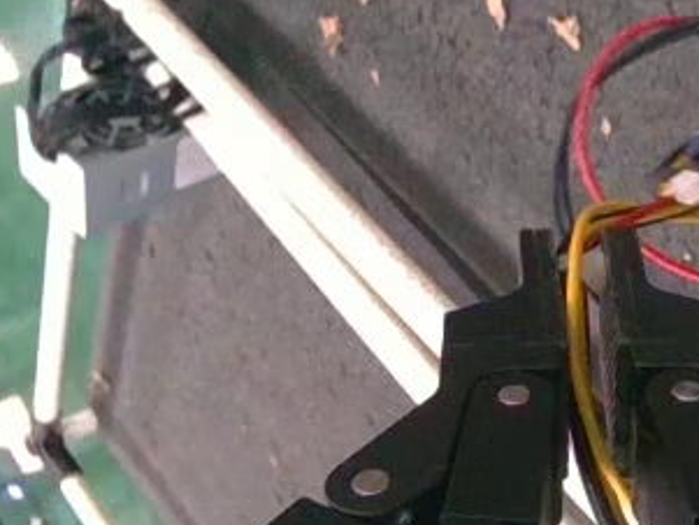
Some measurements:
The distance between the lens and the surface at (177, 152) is 812 mm.
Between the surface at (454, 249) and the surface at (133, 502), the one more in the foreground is the surface at (454, 249).
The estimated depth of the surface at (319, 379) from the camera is 910 mm.
